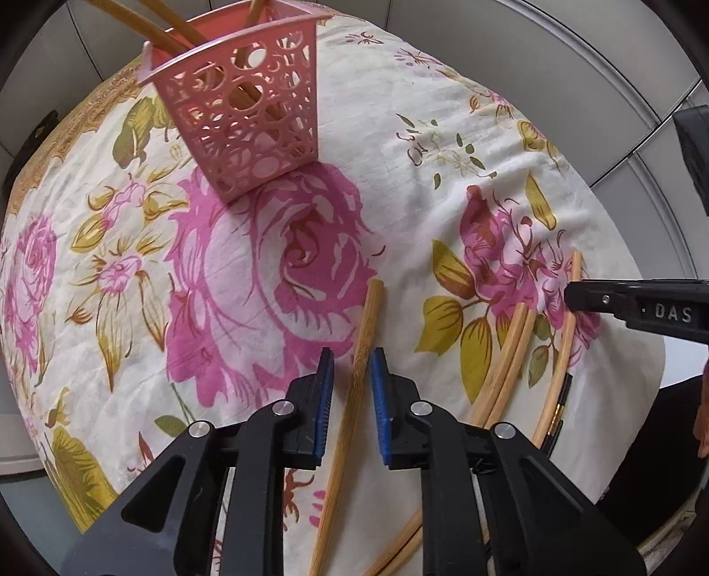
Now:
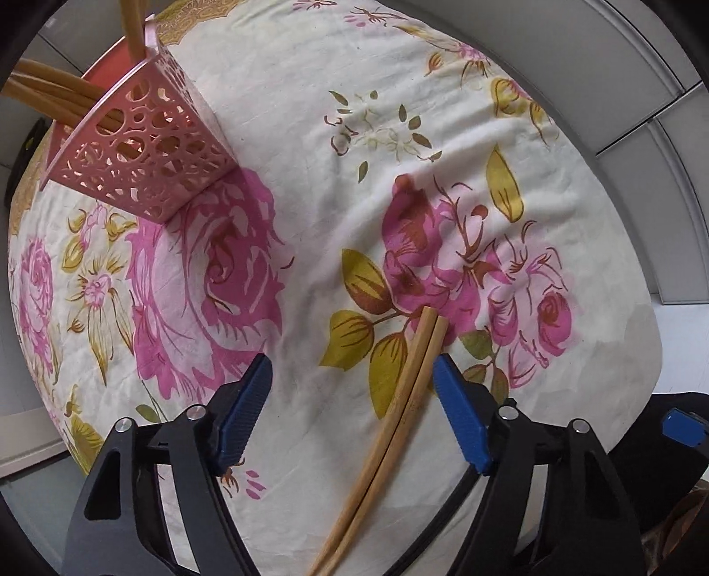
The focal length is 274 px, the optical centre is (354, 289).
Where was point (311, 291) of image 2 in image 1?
[405, 277]
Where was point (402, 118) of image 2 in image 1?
[460, 144]
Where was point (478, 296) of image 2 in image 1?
[535, 287]
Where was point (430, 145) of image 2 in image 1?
[484, 167]
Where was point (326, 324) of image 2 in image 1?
[420, 309]
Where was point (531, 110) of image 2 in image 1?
[548, 147]
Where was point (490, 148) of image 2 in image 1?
[526, 173]
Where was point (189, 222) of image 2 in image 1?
[261, 205]
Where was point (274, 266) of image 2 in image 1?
[364, 253]
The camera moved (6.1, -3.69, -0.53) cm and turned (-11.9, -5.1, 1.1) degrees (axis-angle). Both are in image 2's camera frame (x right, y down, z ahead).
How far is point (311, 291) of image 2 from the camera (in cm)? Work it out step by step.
Same point in image 1: (405, 277)
Lens distortion: small
Without the rotation = (405, 277) rotated by (11.9, 5.1, -1.1) degrees = (432, 216)
Parallax in x = 432 - 311 = 121 px
Pixels from centre = 432 - 354 = 78 px
Depth = (focal length · move right - pixels from centre · move ahead) / parallax = (274 · 6.1 - 78 · (-0.53)) / 121 = (1671.4 - (-41.34)) / 121 = 1712.74 / 121 = 14.2 cm
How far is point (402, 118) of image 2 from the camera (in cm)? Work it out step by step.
Same point in image 1: (460, 144)
Lens distortion: too large to triangulate
Depth ≈ 14.6 cm
